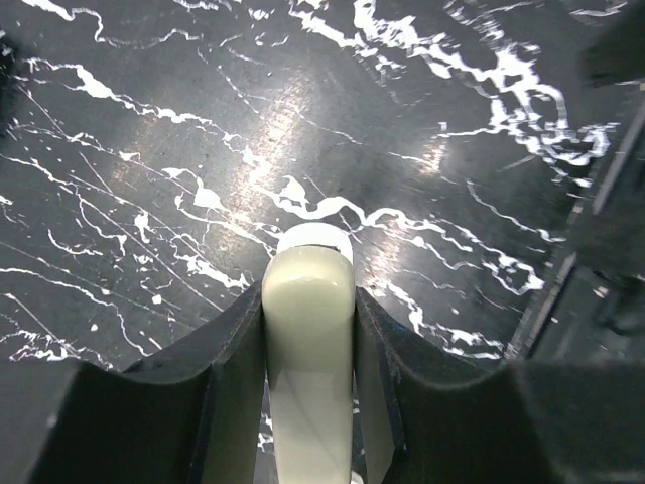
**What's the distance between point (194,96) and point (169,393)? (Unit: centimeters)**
About 26.8 centimetres, straight-line.

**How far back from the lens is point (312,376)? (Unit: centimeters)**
12.2 centimetres, roughly.

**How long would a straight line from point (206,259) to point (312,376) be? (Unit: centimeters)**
Estimated: 18.0 centimetres.

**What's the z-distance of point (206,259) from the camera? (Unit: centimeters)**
It's roughly 28.2 centimetres from the lens.

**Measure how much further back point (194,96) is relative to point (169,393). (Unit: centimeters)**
The gap is 22.9 centimetres.

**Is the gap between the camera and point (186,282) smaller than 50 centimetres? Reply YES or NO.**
YES

